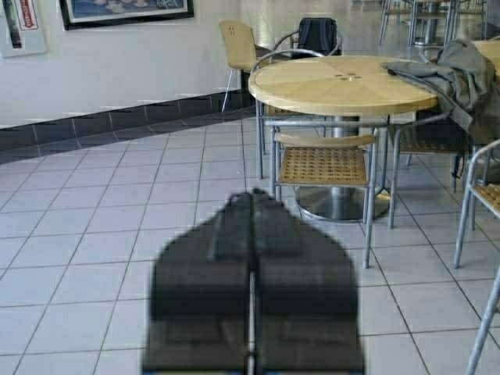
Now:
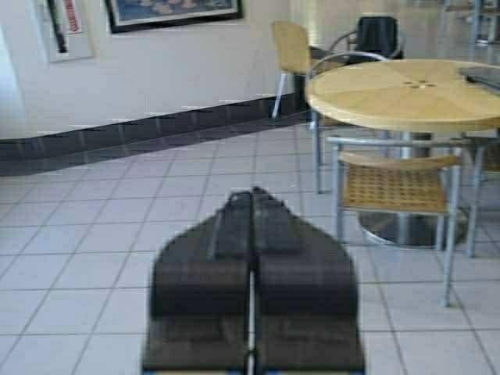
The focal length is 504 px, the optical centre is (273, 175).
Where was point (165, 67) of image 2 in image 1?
[117, 63]
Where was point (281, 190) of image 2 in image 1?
[228, 176]
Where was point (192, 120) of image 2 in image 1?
[144, 115]
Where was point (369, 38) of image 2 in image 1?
[310, 38]
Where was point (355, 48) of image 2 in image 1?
[296, 47]
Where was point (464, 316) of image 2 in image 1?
[381, 274]
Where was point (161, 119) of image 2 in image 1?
[114, 113]
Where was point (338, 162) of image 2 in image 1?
[275, 142]
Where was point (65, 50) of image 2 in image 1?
[20, 45]
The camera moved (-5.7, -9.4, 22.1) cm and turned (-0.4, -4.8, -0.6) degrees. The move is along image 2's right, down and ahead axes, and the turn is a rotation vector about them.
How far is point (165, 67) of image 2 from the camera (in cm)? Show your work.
In image 1: (117, 63)
Lens distortion: small
With the camera's turn undone = (117, 63) rotated by (0.4, 4.8, 0.6) degrees = (163, 60)
Parallax in y = 60 - 67 = -7 px, too small to triangulate
Depth ≈ 326.0 cm
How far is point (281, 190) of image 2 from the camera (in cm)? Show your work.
In image 1: (228, 176)
Lens distortion: small
With the camera's turn undone = (228, 176) rotated by (0.4, 4.8, 0.6) degrees = (270, 172)
Parallax in y = 172 - 190 = -18 px
Pixels from centre = 172 - 175 = -3 px
Depth = (focal length * move down - pixels from centre * move ahead) / parallax = (504 * (-9.4) - (-3) * 22.1) / (-18) = (-4737.6 - (-66.3)) / (-18) = -4671.3 / (-18) = 259.5 cm
